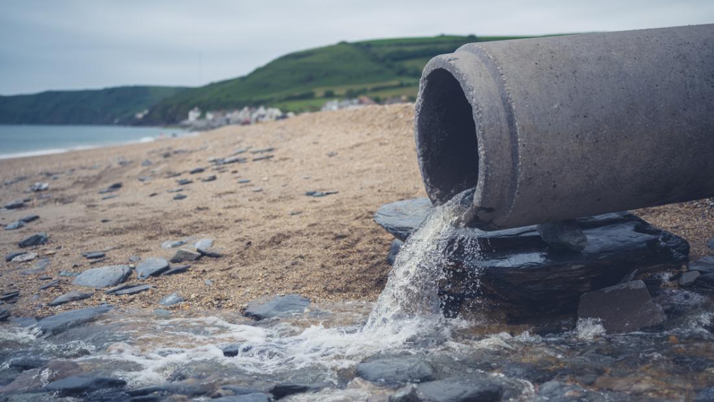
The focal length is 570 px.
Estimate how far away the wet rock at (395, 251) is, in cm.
578.5
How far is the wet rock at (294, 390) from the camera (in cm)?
354.7
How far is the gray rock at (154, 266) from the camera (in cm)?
621.5
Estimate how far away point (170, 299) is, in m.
5.44
